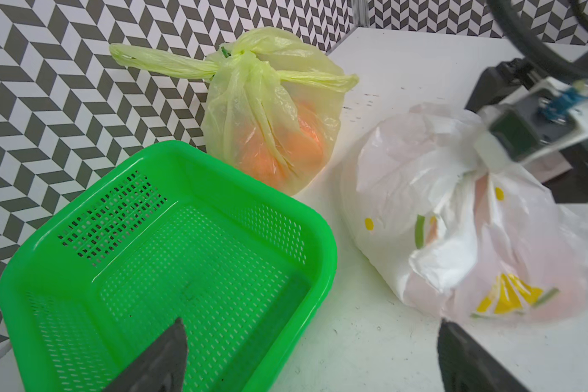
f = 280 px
(1) What's the minimum gripper opening that fits around the white bag at 473,245, in metres?
Solution: 0.143 m
(2) What's the camera depth reading for the basket at 179,238, in metres?
Solution: 0.433 m
(3) What is the distance between the camera and the white bag at 473,245, in metres?
Solution: 0.233 m
